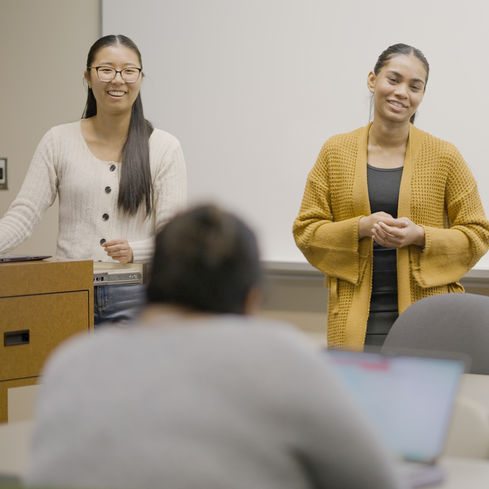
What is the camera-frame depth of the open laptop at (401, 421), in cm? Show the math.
Opposite edges: (410, 356), (411, 488)
True span across the view ≈ 24.9 cm
Apparent span = √((411 - 410)² + (488 - 356)²) = 132 px
Focal length ≈ 1530 px
Distance from the camera = focal length × true span / apparent span = 1530 × 24.9 / 132 = 288.6 cm
